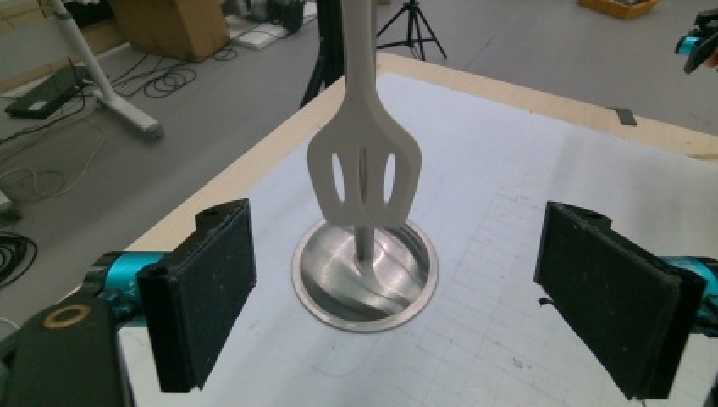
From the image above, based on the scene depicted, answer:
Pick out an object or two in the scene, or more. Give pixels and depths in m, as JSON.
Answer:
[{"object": "slotted spatula", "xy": [364, 173], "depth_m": 0.273}]

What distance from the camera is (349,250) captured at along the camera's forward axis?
0.38 meters

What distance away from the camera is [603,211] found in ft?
1.37

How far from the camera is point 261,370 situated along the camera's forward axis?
309mm

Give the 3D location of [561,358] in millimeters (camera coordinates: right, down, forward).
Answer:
(171, 131, 309)

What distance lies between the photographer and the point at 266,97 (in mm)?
1768

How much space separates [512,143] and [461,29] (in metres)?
2.05

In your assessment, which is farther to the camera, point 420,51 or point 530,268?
point 420,51

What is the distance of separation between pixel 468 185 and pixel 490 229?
69mm

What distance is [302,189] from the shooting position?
17.88 inches

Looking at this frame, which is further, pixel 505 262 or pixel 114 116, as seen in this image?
pixel 114 116

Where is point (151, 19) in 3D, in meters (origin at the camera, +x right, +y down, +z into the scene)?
(-1.113, -0.984, 1.953)

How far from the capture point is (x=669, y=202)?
42.6 cm

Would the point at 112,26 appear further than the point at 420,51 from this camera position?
Yes

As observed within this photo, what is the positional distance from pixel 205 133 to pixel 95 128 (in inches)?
20.52

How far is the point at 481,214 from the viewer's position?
0.42m

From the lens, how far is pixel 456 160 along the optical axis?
48.3cm

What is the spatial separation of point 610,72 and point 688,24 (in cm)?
88.6
